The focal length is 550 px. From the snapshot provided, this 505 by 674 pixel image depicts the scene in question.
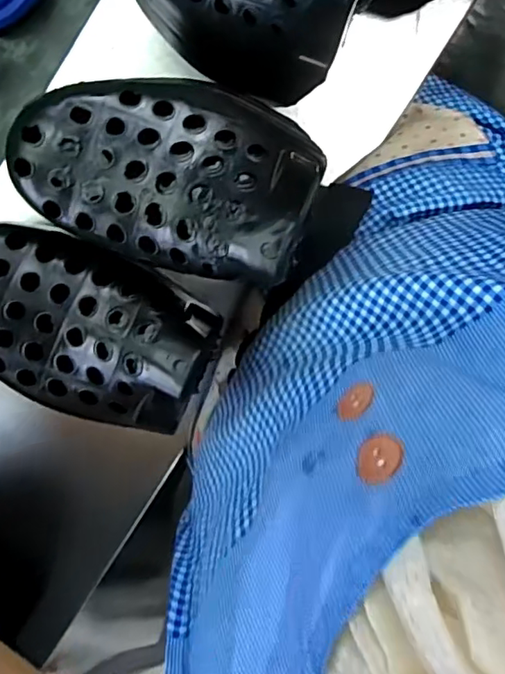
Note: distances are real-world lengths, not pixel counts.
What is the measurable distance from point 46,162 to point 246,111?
0.099 meters

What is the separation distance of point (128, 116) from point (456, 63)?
0.530 meters

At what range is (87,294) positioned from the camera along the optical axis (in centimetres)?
27.1

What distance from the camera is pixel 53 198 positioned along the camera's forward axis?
0.790ft

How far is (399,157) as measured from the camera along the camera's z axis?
38.3cm

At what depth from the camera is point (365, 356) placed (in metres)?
0.242

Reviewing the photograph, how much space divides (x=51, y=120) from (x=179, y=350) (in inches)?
4.73

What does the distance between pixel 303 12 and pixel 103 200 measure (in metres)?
0.142

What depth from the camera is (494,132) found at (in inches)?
15.93

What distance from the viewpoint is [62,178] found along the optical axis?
236 millimetres

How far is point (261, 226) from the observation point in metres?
0.219

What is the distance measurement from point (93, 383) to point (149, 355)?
0.126 ft

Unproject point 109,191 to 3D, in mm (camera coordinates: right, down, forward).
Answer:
(-65, -67, 237)

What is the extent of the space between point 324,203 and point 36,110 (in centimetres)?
21.7

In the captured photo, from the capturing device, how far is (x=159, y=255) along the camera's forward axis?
24.7 cm

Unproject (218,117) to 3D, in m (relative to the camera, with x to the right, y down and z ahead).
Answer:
(-0.016, -0.105, 0.242)

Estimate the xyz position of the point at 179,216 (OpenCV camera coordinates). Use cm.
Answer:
(-3.2, -5.5, 23.5)

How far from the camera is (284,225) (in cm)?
21.8
